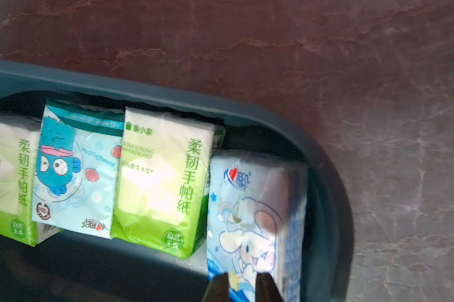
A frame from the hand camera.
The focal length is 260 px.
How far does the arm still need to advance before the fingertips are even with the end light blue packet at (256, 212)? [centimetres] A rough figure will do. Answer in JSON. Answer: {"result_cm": 3}
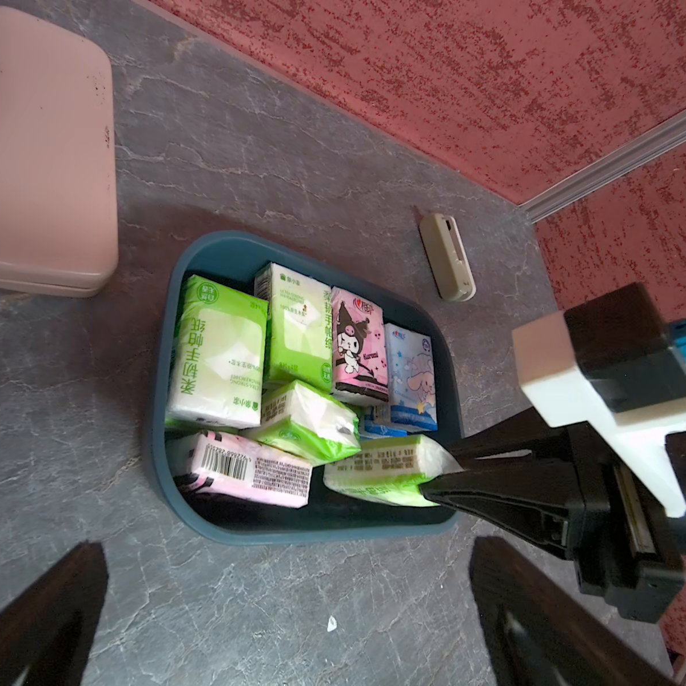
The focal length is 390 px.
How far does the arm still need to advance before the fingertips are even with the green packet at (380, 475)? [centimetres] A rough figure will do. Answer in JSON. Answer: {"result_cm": 10}
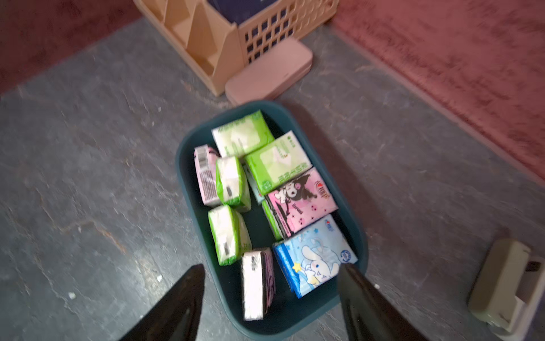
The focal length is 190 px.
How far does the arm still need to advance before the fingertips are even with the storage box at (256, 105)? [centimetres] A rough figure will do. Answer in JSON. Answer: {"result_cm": 21}
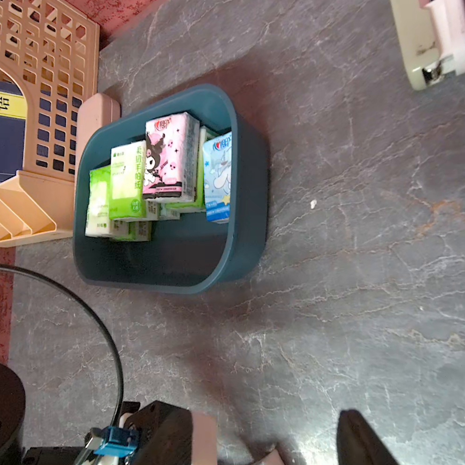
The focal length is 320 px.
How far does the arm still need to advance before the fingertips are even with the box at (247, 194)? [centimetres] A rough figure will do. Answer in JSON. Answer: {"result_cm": 18}
